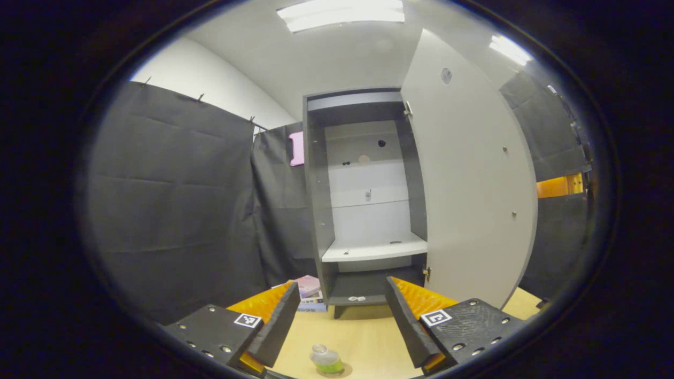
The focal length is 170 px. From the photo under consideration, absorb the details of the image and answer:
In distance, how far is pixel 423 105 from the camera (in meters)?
0.396

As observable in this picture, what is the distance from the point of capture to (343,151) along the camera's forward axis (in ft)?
2.698

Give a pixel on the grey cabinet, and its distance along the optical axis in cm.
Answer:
(365, 211), 76.8 cm

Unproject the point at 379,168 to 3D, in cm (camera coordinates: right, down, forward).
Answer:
(20.3, -11.6, 78.7)

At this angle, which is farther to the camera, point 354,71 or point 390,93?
point 354,71

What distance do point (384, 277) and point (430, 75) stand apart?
0.847 metres

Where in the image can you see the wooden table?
(370,340)

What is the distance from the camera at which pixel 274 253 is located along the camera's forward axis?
1077mm

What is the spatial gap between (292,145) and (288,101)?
1.805m

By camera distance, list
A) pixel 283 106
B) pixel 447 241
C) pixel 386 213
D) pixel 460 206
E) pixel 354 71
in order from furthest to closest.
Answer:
pixel 283 106
pixel 354 71
pixel 386 213
pixel 447 241
pixel 460 206

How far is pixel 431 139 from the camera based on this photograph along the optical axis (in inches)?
15.85

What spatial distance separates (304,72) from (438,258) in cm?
261.6

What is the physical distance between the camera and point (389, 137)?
2.628ft

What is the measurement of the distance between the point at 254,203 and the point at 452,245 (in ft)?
4.065

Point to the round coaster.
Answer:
(346, 369)

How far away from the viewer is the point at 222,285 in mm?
727

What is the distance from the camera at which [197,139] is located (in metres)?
0.791

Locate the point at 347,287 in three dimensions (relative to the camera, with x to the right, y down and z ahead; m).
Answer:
(0.043, 0.456, 0.591)

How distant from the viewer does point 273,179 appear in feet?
4.010

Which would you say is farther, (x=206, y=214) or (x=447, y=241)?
(x=206, y=214)
